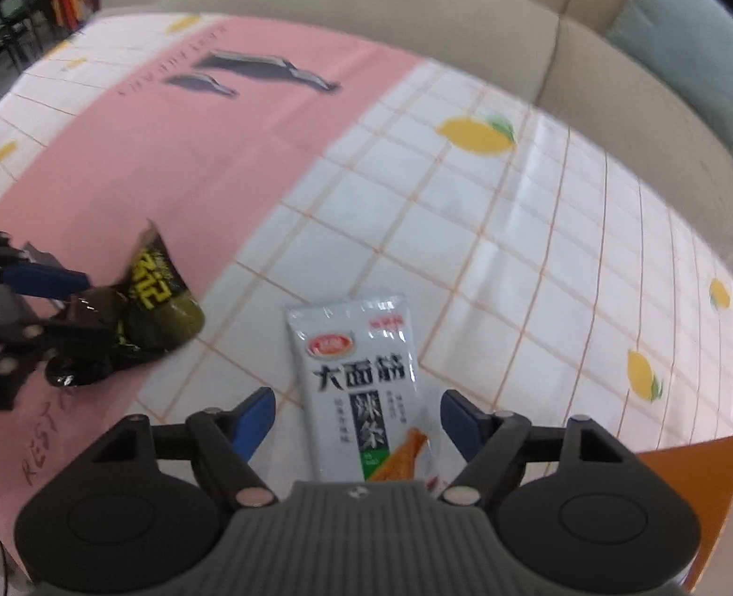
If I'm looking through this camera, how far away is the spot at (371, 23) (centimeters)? 34.8
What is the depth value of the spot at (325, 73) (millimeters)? 281
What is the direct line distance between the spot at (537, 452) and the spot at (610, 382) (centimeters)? 16.8
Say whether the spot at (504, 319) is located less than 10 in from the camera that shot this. Yes
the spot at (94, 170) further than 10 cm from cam Yes
